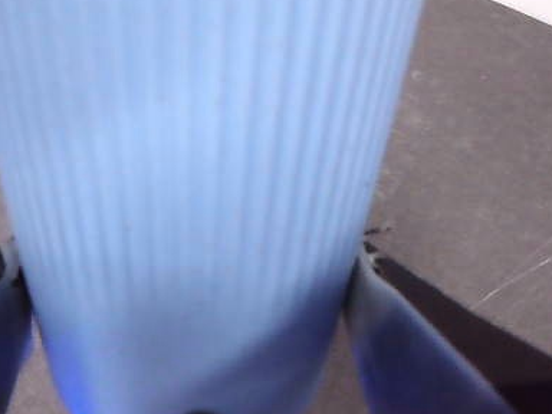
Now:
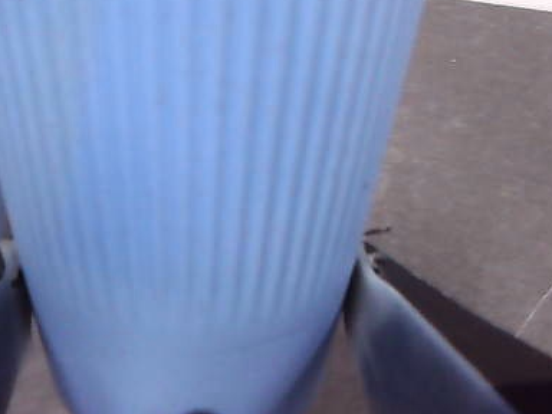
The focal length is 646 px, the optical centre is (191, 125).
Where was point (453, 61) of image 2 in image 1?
[489, 76]
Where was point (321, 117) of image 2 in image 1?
moved
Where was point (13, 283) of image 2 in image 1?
on the gripper
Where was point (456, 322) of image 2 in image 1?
on the gripper
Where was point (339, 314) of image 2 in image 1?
on the gripper
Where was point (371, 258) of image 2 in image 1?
on the gripper
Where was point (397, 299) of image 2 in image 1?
on the gripper
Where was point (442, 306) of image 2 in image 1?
on the gripper
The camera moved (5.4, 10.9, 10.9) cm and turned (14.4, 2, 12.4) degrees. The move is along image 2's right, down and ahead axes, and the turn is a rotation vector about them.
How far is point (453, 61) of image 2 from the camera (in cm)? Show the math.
Match in image 1: (489, 76)
Lens distortion: small
Without the rotation = (489, 76) rotated by (-14.4, -2, -12.4) degrees = (463, 178)
Disparity in y = 178 - 61 = 117 px
Pixels from centre = 178 - 125 = 53 px
Depth = (focal length * move down - pixels from centre * move ahead) / disparity = (646 * 10.9 - 53 * 10.9) / 117 = (7041.4 - 577.7) / 117 = 6463.7 / 117 = 55.2 cm
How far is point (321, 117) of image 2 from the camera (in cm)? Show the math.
Match in image 1: it moved, so can't triangulate
Estimated depth ~ 7.8 cm
